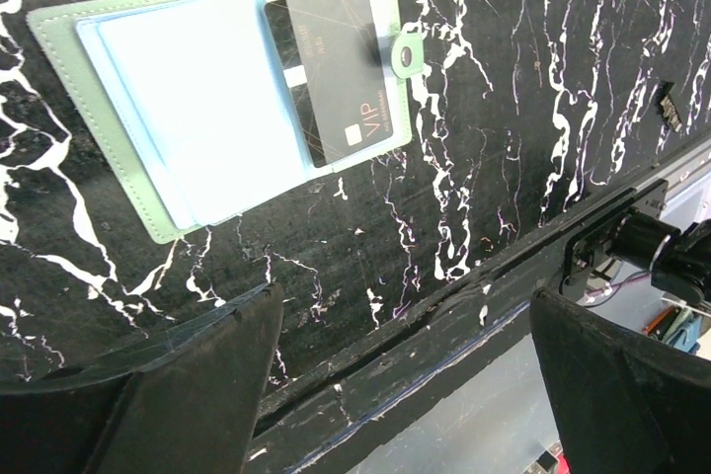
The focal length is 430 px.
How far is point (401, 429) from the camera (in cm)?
43.7
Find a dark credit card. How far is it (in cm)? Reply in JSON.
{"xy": [321, 29], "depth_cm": 20.7}
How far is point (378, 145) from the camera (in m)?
0.259
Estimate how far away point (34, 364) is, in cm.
20.6
